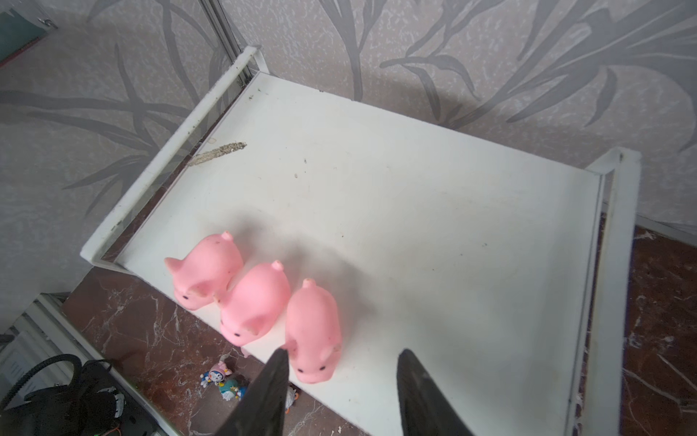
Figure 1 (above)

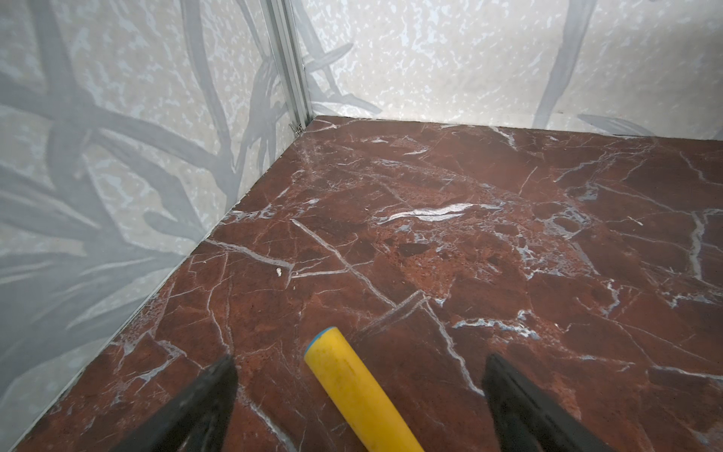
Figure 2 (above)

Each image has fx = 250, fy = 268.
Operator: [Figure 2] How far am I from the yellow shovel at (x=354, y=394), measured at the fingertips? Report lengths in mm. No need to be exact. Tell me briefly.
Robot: Something like 53 mm.
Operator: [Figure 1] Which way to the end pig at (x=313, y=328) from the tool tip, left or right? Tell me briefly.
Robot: left
